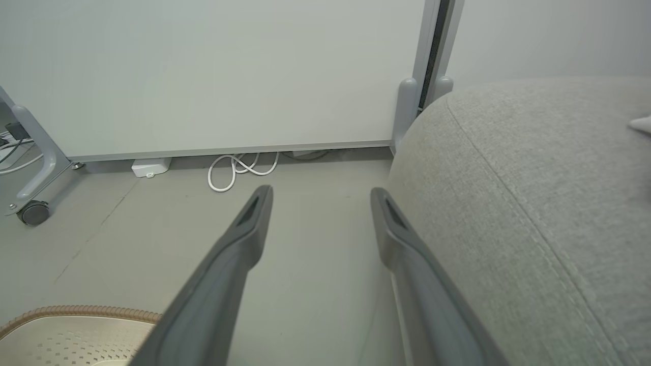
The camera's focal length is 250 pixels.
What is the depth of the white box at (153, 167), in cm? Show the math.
True span: about 10.1 cm
Edge pixels: (132, 169), (169, 167)
Span in the image = sqrt((169 - 132)^2 + (169 - 167)^2) = 37 px
Depth = focal length * true span / span in the image = 250 * 10.1 / 37 = 68.2 cm
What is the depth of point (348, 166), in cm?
71.9
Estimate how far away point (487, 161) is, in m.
0.185
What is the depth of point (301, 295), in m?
0.451
